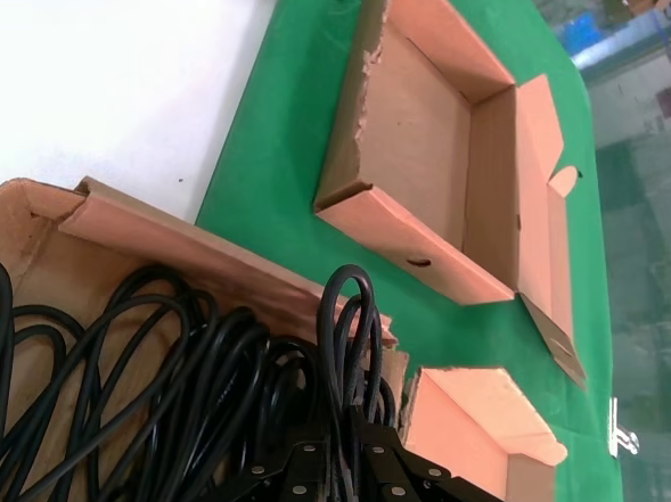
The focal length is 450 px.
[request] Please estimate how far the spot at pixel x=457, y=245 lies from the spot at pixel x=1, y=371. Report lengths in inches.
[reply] 13.8 in.
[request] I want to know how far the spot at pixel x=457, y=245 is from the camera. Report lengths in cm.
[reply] 41.4 cm.
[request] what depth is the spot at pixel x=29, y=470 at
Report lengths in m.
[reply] 0.170 m.
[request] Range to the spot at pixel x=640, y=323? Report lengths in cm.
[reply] 287.9 cm.
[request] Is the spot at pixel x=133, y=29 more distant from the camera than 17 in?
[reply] Nope.
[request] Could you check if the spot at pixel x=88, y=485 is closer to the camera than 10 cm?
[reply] Nope.
